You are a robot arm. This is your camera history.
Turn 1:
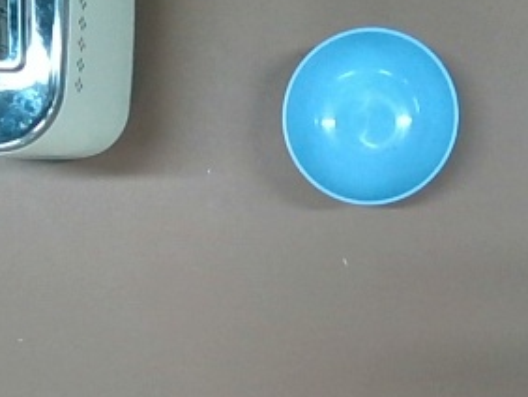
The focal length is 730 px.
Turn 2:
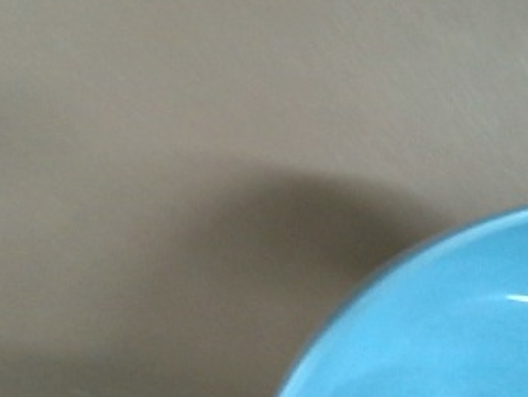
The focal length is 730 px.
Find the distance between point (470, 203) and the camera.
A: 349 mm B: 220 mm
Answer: B
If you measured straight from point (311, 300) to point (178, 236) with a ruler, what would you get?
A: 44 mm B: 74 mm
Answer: A
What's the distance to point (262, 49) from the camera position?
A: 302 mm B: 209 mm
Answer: B
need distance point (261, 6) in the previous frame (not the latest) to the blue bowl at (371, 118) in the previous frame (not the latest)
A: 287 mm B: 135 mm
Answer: B
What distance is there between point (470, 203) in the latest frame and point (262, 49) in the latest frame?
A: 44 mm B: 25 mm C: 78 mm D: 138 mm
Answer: C
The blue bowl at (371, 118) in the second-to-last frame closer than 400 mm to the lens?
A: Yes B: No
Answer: B
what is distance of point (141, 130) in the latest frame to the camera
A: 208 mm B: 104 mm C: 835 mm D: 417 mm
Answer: A
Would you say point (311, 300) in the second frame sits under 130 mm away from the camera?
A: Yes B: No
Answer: B
